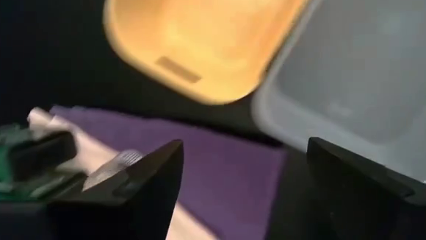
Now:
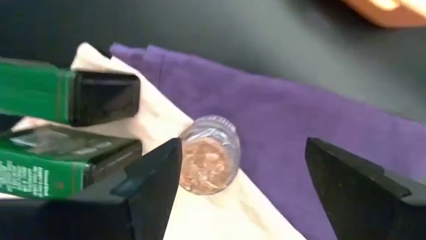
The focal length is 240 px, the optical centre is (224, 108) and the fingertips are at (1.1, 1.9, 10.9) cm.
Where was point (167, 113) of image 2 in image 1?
[99, 149]
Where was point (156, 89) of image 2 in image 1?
[88, 134]
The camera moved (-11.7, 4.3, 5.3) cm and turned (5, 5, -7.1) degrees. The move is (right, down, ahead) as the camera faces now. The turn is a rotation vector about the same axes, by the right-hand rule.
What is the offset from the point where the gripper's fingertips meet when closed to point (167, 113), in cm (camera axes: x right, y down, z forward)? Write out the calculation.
Same point in image 1: (99, 149)
Lens distortion: small
Corrected for the turn = (99, 149) rotated by (-5, -5, 7.1) degrees = (63, 155)
Parallax in x = 63 - 167 = -104 px
Pixels from centre = 63 - 224 = -161 px
Depth = (focal length * move right - pixels from centre * move ahead) / parallax = (240 * (-11.7) - (-161) * 5.3) / (-104) = (-2808 - (-853.3)) / (-104) = -1954.7 / (-104) = 18.8 cm
Right of the camera = (x - centre x) * depth / focal length = (167 - 224) * 18.8 / 240 = -4.5 cm
Down from the camera = (y - centre y) * depth / focal length = (113 - 108) * 18.8 / 240 = 0.4 cm
From the fingertips = (right, down, depth) - fingertips = (-4.5, 0.4, 18.8) - (1.1, 1.9, 10.9) = (-5.6, -1.5, 7.9) cm
Would the fingertips close on that exact spot? no
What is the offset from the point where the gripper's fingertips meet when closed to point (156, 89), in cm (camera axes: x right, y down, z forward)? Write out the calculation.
Same point in image 1: (88, 134)
Lens distortion: small
Corrected for the turn = (88, 134) rotated by (-5, -5, 7.1) degrees = (53, 138)
Parallax in x = 53 - 156 = -103 px
Pixels from centre = 53 - 224 = -171 px
Depth = (focal length * move right - pixels from centre * move ahead) / parallax = (240 * (-11.7) - (-171) * 5.3) / (-103) = (-2808 - (-906.3)) / (-103) = -1901.7 / (-103) = 18.5 cm
Right of the camera = (x - centre x) * depth / focal length = (156 - 224) * 18.5 / 240 = -5.2 cm
Down from the camera = (y - centre y) * depth / focal length = (89 - 108) * 18.5 / 240 = -1.5 cm
From the fingertips = (right, down, depth) - fingertips = (-5.2, -1.5, 18.5) - (1.1, 1.9, 10.9) = (-6.3, -3.4, 7.6) cm
Would the fingertips close on that exact spot? no
